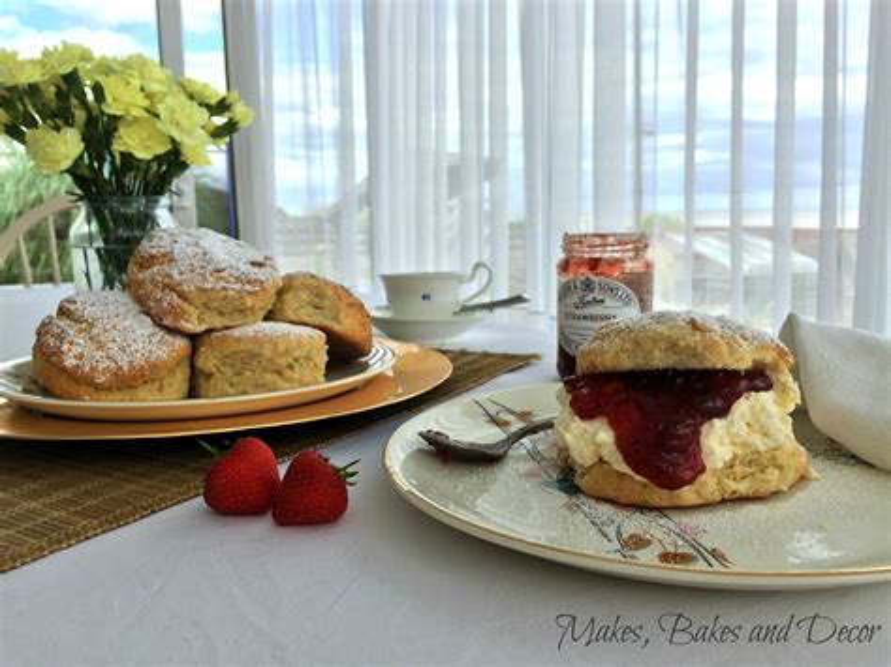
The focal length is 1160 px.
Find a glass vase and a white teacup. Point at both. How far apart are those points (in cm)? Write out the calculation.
Glass vase: pixel (111, 237), depth ≈ 103.2 cm
White teacup: pixel (431, 292), depth ≈ 123.8 cm
Offset in the image plane ≈ 28.5 cm
Depth offset = 123.8 - 103.2 = 20.6 cm
Total distance = √(offset in the image plane² + depth offset²) = √(28.5² + 20.6²) = 35.2 cm
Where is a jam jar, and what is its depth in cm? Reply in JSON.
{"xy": [598, 288], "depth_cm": 94.2}
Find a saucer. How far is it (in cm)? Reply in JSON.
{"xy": [425, 325], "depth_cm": 119.6}
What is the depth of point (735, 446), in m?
0.720
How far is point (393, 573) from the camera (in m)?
0.654
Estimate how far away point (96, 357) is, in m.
0.839
